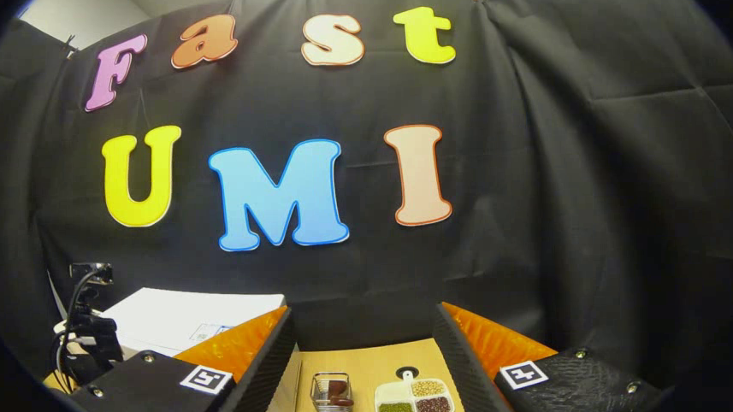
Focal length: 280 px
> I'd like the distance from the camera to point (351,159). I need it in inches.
27 inches
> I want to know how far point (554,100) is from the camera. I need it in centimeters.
57 centimeters
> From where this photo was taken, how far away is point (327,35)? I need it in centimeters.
65 centimeters
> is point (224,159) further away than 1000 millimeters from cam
no
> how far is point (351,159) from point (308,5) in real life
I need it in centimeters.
62 centimeters
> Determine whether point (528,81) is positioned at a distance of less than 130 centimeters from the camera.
yes
